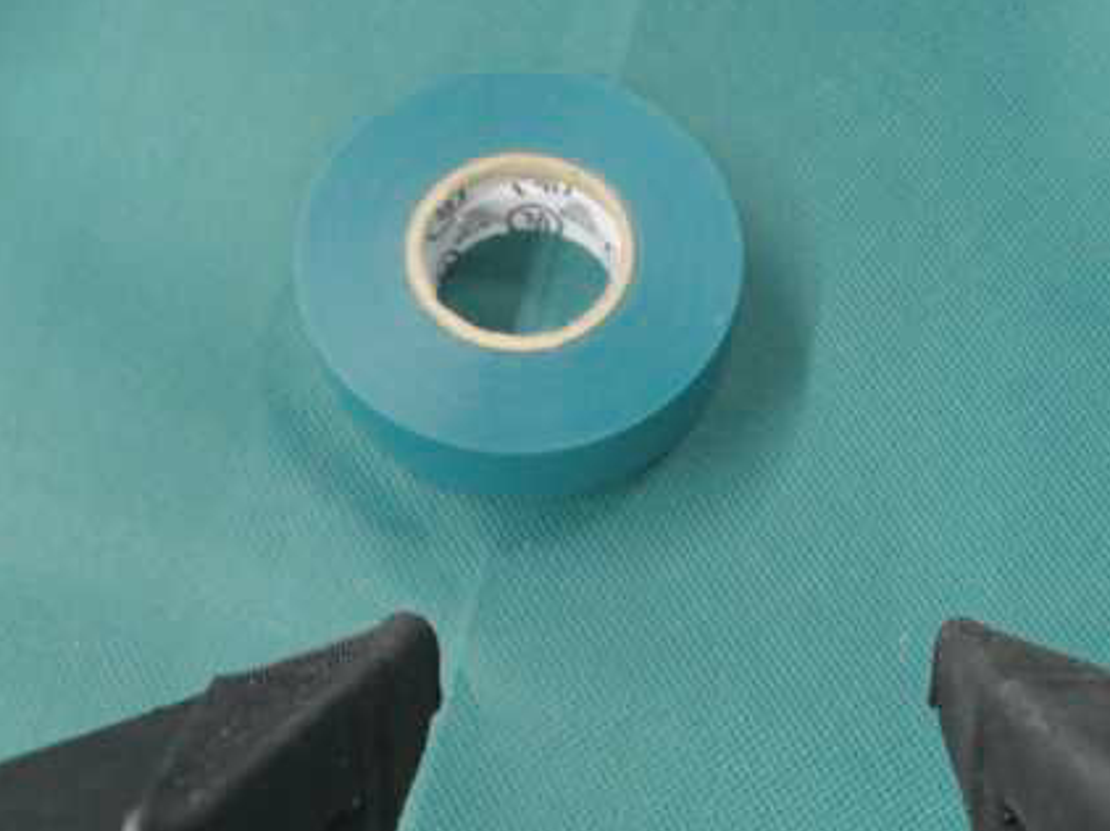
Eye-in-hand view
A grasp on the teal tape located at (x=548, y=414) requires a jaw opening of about 2.8 inches.
